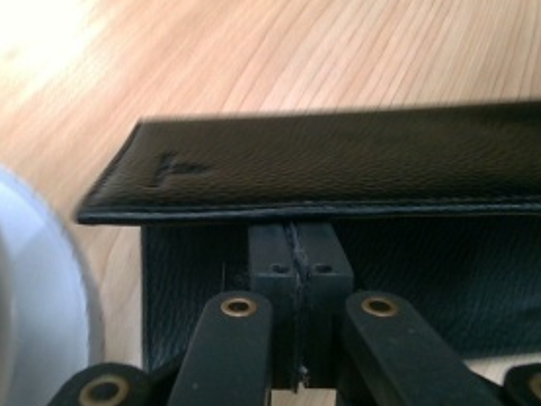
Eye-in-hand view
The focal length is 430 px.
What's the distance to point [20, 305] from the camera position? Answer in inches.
It's 5.1 inches away.
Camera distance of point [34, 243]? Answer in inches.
Approximately 5.5 inches.
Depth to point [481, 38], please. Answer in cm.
I'd estimate 21.9 centimetres.
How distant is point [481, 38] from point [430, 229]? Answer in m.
I get 0.121 metres.
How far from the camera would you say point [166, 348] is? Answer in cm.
12.7 centimetres or so.
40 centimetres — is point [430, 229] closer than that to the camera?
Yes.
